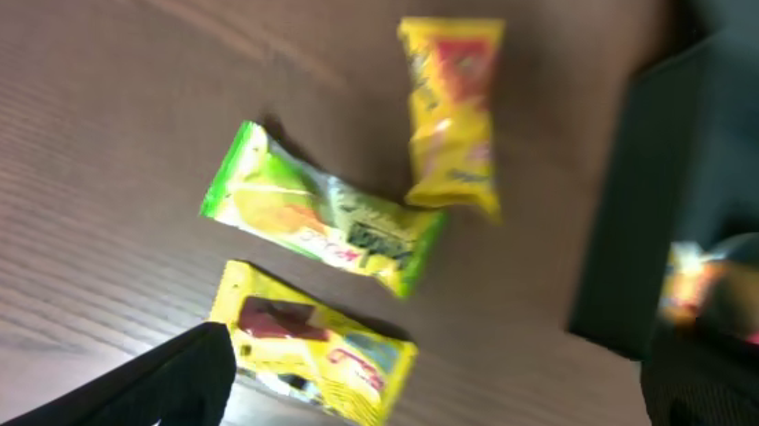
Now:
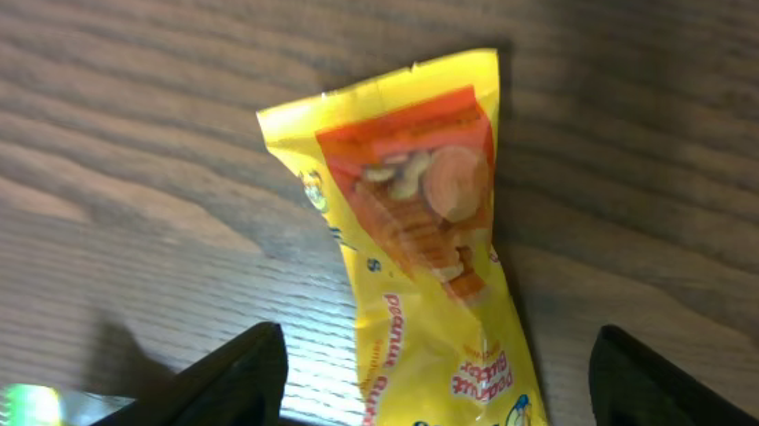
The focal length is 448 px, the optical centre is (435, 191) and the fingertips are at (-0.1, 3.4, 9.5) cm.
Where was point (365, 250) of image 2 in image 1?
[437, 90]
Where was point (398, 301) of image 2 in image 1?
[441, 119]
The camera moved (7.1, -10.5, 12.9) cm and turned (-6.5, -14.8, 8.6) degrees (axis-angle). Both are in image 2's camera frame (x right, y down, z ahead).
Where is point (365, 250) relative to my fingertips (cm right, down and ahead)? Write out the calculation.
Same point in image 1: (437, 90)
Lens distortion: small
With the camera's turn undone = (437, 90) rotated by (6.5, 14.8, -8.6) degrees = (537, 23)
Shift in y = 23 - 250 = -227 px
Pixels from centre = 23 - 191 = -168 px
Depth = (focal length * move down - pixels from centre * move ahead) / shift = (448 * (-10.5) - (-168) * 12.9) / (-227) = (-4704 - (-2167.2)) / (-227) = -2536.8 / (-227) = 11.2 cm
Right of the camera = (x - centre x) * depth / focal length = (365 - 435) * 11.2 / 448 = -1.8 cm
Down from the camera = (y - centre y) * depth / focal length = (250 - 191) * 11.2 / 448 = 1.5 cm
Offset = (right, down, depth) - fingertips = (-1.8, 1.5, 11.2) - (-0.1, 3.4, 9.5) = (-1.7, -1.9, 1.7) cm
If I closed now, would that point be between the fingertips? no
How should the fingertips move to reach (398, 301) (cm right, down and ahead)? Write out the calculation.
Same point in image 1: (441, 119)
Lens distortion: small
With the camera's turn undone = (441, 119) rotated by (6.5, 14.8, -8.6) degrees = (545, 53)
Shift in y = 53 - 301 = -248 px
Pixels from centre = 53 - 191 = -138 px
Depth = (focal length * move down - pixels from centre * move ahead) / shift = (448 * (-10.5) - (-138) * 12.9) / (-248) = (-4704 - (-1780.2)) / (-248) = -2923.8 / (-248) = 11.8 cm
Right of the camera = (x - centre x) * depth / focal length = (398 - 435) * 11.8 / 448 = -1.0 cm
Down from the camera = (y - centre y) * depth / focal length = (301 - 191) * 11.8 / 448 = 2.9 cm
Offset = (right, down, depth) - fingertips = (-1.0, 2.9, 11.8) - (-0.1, 3.4, 9.5) = (-0.9, -0.5, 2.3) cm
If I closed now, would that point be between the fingertips? no
